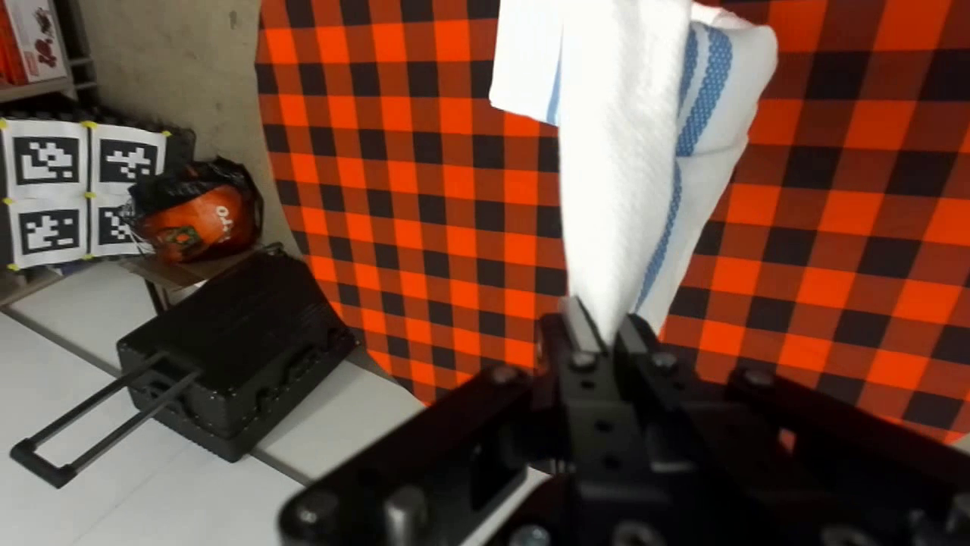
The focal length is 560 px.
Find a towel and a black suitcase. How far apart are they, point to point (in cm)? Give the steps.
Towel: at (641, 73), depth ≈ 15.8 cm
Black suitcase: at (230, 357), depth ≈ 144.2 cm
Difference across the image ≈ 75.3 cm
Depth difference = 144.2 - 15.8 = 128.4 cm
Straight-line distance = √(difference across the image² + depth difference²) = √(75.3² + 128.4²) = 148.9 cm
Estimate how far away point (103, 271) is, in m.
2.037
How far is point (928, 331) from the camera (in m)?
0.534
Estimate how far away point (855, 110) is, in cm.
47.7
